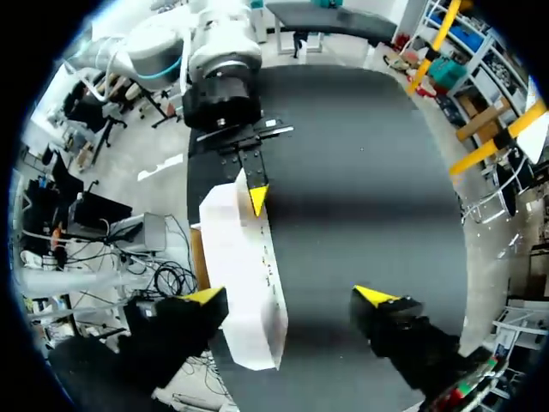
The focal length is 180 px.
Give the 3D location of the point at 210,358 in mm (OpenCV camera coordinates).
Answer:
(-561, 1013, 943)

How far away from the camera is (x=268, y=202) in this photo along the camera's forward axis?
350mm

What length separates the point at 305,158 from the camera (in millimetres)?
365

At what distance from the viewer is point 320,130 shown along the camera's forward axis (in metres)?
0.377

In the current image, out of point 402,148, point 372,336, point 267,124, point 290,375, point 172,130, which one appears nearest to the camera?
point 372,336

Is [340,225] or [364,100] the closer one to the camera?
[340,225]

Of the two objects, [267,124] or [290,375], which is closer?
[267,124]

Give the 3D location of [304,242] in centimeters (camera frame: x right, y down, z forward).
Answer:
(3.4, 4.2, 33.5)

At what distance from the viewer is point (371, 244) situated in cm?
33.1

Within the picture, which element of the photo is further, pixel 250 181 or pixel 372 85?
pixel 372 85

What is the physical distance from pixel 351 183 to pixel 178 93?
5.114ft

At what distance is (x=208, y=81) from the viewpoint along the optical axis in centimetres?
11.4

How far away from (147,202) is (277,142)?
54.71 inches

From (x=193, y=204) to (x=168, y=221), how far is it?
90.6 centimetres

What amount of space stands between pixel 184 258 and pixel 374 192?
1.086m

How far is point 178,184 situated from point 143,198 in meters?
0.413

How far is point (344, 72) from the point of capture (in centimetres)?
42.0

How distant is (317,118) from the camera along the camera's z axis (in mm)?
383

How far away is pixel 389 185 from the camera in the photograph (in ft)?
1.152

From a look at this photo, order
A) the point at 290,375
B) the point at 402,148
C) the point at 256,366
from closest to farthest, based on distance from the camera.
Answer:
the point at 256,366 → the point at 290,375 → the point at 402,148

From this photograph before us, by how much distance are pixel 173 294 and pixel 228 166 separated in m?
1.118

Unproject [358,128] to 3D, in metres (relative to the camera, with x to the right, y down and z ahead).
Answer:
(0.178, -0.227, 0.378)

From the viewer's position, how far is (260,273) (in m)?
0.203
